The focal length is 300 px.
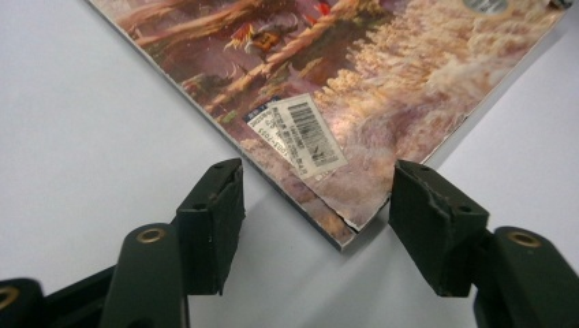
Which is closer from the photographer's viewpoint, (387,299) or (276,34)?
(387,299)

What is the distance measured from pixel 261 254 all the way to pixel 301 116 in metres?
0.06

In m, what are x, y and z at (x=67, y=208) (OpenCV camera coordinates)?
(-0.084, 0.017, 0.111)

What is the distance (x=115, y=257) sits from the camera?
10.2 centimetres

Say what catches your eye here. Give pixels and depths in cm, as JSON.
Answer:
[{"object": "barcode label", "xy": [298, 130], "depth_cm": 12.3}]

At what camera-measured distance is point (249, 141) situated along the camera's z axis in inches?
4.79

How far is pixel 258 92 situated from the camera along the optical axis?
134 millimetres

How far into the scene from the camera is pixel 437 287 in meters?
0.07

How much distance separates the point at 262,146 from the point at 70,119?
0.09m

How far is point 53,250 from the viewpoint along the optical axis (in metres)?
0.10

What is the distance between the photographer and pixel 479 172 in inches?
4.67

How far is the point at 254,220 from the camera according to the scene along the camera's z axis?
10.8 centimetres

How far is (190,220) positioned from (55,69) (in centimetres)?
14.0

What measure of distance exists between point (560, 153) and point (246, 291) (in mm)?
139

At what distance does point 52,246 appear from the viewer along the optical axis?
0.339 feet

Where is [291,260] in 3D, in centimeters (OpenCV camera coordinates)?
(0.1, 3.3, 10.1)

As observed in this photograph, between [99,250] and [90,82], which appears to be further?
[90,82]

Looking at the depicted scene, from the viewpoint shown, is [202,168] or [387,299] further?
[202,168]
